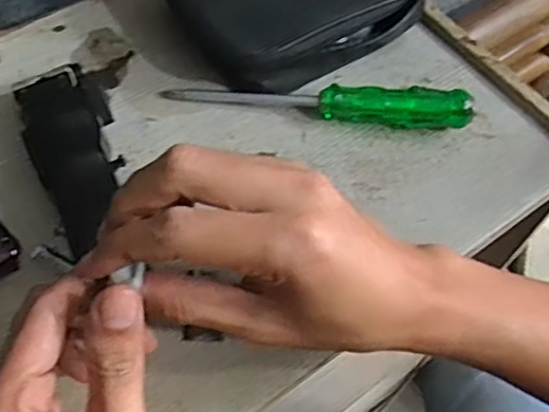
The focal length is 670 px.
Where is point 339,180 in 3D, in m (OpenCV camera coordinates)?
(0.040, -0.016, 0.410)

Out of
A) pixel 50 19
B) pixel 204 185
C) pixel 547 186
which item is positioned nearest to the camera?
pixel 204 185

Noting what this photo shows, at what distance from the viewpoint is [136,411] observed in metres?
0.267

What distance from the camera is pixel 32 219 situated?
0.383 metres

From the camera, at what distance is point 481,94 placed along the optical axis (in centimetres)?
44.9

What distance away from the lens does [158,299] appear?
27.9cm

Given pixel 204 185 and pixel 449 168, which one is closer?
pixel 204 185

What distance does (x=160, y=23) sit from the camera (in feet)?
1.521

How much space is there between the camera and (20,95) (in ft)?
1.266

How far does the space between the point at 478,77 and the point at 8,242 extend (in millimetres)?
318

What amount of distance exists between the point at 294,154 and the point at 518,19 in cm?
61.9

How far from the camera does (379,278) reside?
286 mm

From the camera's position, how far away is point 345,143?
1.390ft

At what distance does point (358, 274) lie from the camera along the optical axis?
0.893ft

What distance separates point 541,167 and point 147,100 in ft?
0.831

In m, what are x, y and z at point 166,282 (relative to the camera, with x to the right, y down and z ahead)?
(-0.045, 0.032, 0.280)

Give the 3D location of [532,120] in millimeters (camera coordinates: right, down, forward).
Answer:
(169, -56, 438)

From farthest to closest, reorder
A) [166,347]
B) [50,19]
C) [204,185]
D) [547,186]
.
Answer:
[50,19], [547,186], [166,347], [204,185]

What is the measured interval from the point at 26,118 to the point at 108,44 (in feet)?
0.303

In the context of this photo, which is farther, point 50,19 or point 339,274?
point 50,19

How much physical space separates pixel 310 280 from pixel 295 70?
19.4cm

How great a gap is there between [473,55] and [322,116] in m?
0.121
